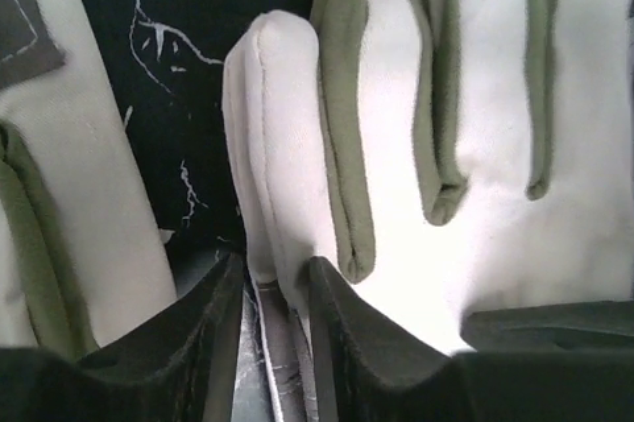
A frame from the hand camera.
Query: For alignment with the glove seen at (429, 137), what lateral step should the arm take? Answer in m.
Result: Right 0.048 m.
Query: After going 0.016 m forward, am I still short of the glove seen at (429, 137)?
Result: Yes.
